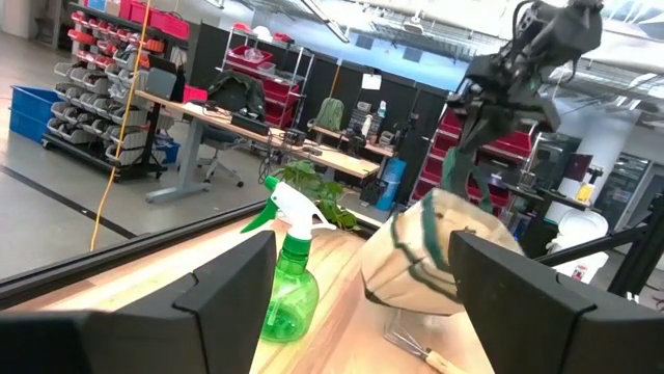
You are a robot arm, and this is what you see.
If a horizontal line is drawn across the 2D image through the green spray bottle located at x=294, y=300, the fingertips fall above it.
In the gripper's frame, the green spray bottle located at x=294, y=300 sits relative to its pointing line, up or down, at 18.4 centimetres down.
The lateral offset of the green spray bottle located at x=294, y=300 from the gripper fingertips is 5.6 centimetres left.
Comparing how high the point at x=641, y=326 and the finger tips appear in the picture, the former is lower.
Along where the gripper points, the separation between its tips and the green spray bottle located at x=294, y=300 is 20.8 centimetres.
